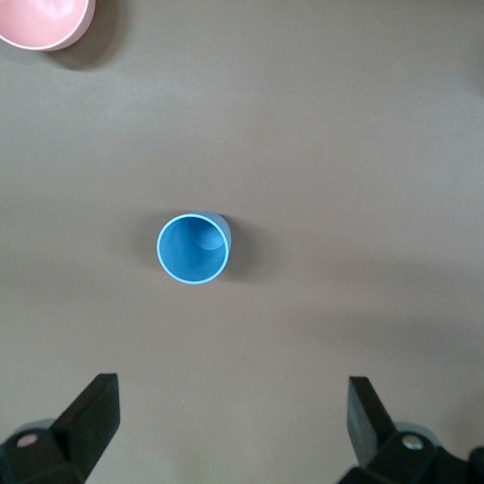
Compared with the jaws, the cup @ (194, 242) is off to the left.
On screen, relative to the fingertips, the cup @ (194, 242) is higher.
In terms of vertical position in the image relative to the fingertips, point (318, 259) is further up.
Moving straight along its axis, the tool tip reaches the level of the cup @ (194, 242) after 370 mm.
